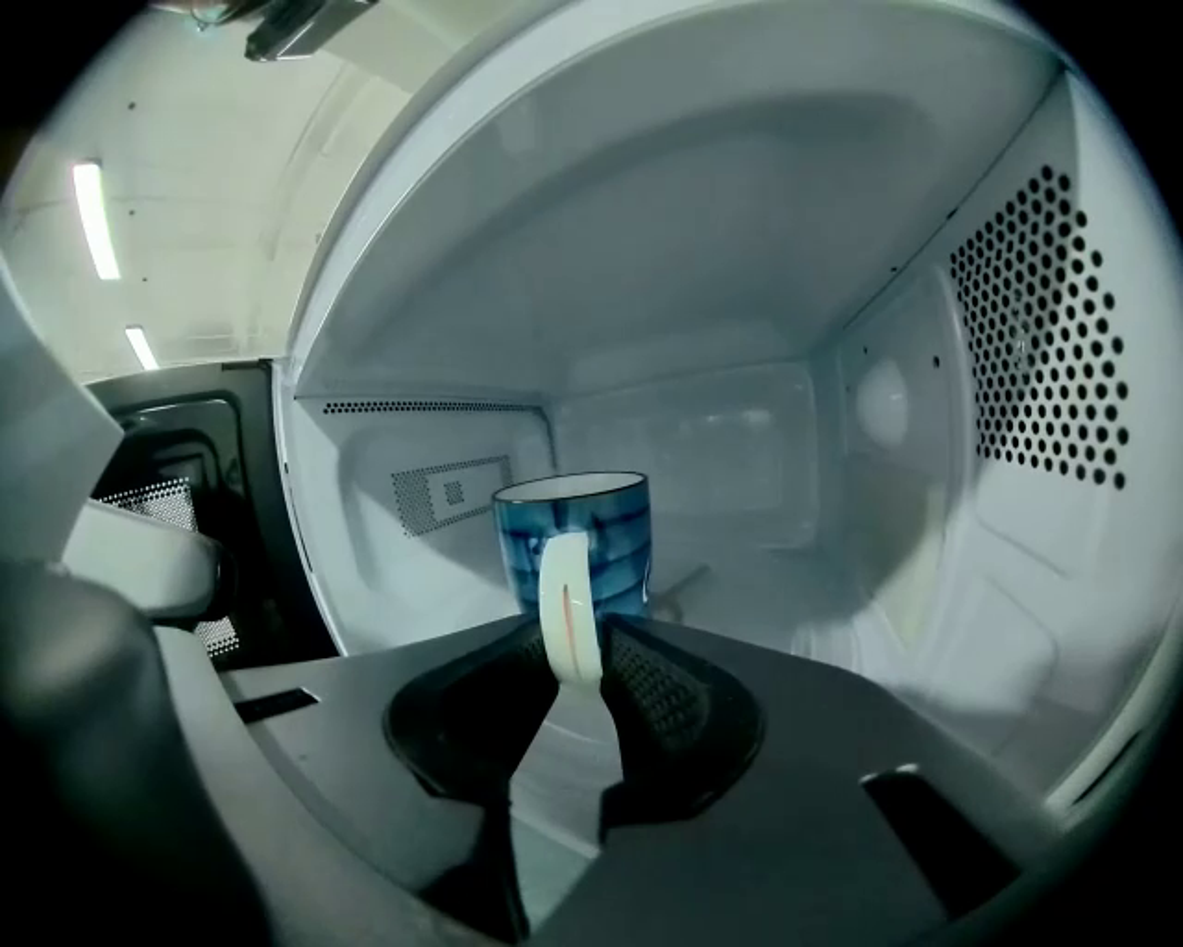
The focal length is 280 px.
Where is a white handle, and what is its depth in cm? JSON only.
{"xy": [564, 579], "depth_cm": 10.2}
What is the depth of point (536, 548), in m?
0.106
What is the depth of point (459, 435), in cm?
24.0
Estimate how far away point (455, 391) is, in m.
0.218
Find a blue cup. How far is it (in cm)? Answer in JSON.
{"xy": [597, 515], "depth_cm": 11.1}
